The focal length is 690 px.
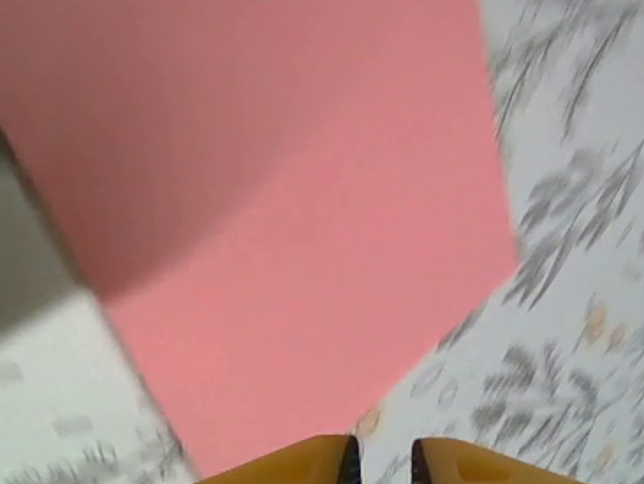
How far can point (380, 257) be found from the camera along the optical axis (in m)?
0.154

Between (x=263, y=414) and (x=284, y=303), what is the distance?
0.025 meters

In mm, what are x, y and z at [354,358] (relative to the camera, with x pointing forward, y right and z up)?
(158, 8, -27)

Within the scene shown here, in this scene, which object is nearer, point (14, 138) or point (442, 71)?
point (14, 138)

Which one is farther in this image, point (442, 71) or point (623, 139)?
point (623, 139)

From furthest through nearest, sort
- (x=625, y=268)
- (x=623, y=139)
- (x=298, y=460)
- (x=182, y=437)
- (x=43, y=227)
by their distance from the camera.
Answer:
(x=625, y=268)
(x=623, y=139)
(x=182, y=437)
(x=43, y=227)
(x=298, y=460)

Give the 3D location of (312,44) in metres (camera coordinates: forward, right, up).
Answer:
(0.127, -0.002, 0.037)

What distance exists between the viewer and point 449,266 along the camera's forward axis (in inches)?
6.64

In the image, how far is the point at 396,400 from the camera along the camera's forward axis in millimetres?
172

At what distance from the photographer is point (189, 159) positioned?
11.9 centimetres

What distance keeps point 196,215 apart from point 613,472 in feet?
0.722

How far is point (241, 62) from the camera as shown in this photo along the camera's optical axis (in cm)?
11.9

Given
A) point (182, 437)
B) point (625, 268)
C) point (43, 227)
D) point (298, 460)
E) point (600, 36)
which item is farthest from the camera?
point (625, 268)

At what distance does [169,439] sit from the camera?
0.135 metres

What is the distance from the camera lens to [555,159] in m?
0.182

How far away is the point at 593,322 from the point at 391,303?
0.316ft

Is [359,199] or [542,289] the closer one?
[359,199]

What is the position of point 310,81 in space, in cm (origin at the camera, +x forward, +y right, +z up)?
(12.9, -0.2, 3.0)

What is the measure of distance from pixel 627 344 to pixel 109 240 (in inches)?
7.66

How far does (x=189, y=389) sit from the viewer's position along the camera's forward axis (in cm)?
13.4

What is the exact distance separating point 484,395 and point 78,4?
14.7 centimetres

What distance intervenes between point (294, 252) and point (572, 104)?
3.64 inches

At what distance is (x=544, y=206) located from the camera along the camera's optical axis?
0.609 ft
